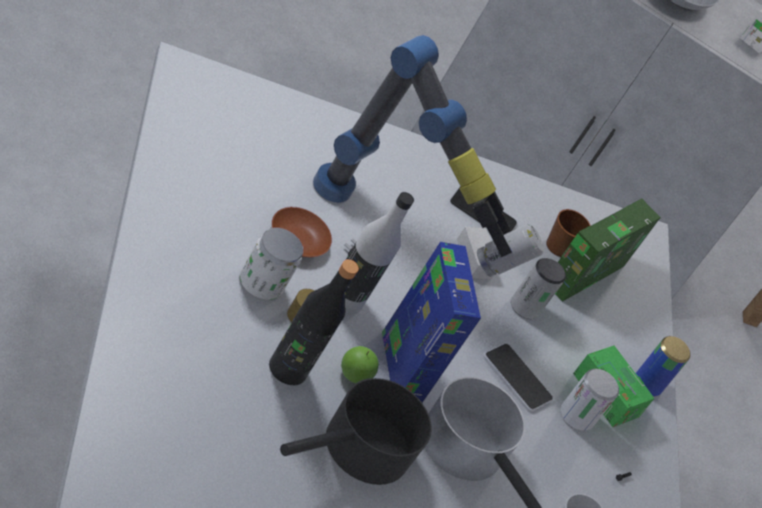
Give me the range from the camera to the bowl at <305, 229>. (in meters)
4.04 m

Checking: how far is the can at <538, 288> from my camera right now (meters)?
4.07 m

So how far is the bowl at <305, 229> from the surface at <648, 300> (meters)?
0.78 m

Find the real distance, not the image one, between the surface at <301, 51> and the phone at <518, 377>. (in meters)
1.99 m

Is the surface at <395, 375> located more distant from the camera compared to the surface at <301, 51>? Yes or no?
No

